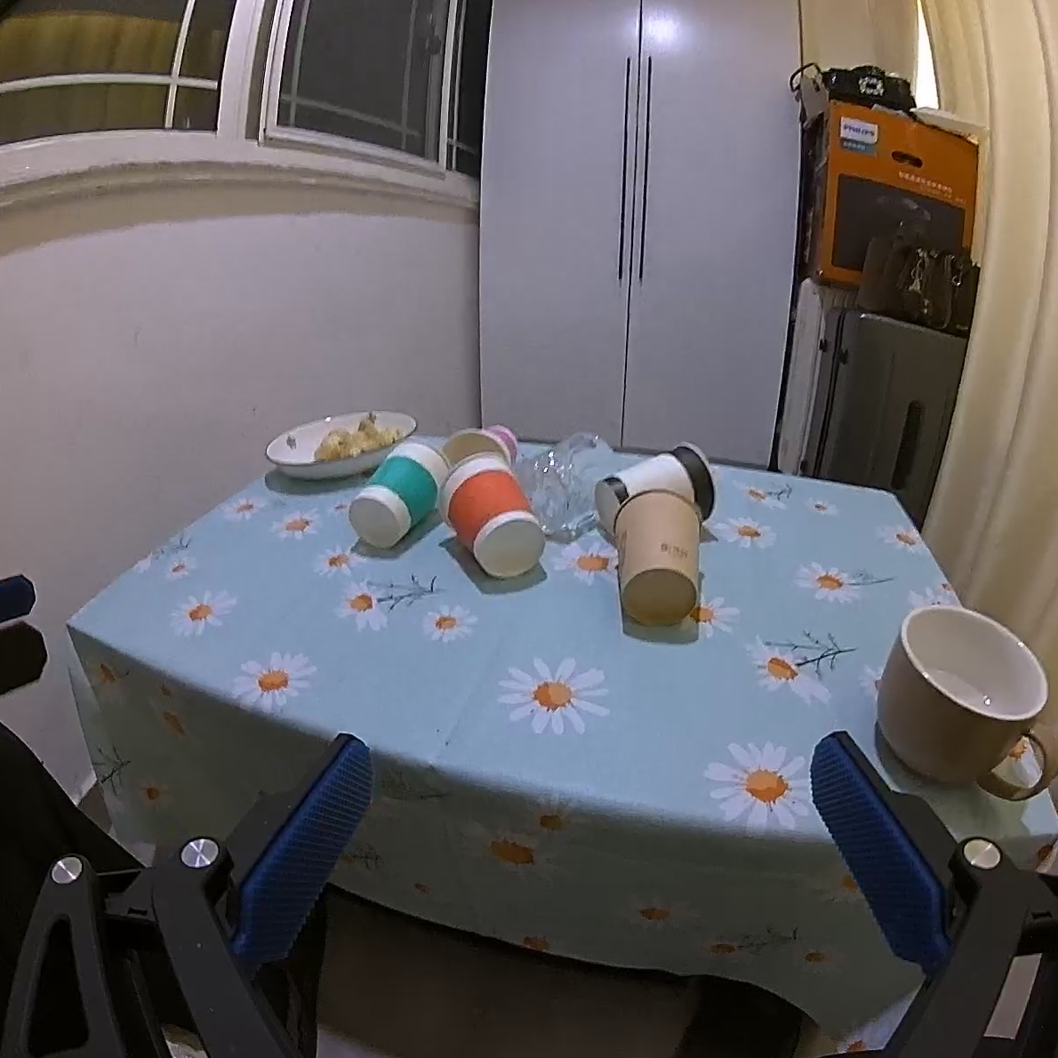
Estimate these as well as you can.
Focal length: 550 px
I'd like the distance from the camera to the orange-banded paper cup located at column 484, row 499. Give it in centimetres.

41.7 cm.

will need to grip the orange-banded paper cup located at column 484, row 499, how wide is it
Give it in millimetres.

64 mm.

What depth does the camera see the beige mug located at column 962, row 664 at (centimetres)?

29.4 cm.

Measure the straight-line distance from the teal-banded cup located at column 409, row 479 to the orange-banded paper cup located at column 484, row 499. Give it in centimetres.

9.4 cm.

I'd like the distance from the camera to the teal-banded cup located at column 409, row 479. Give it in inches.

18.2 in.

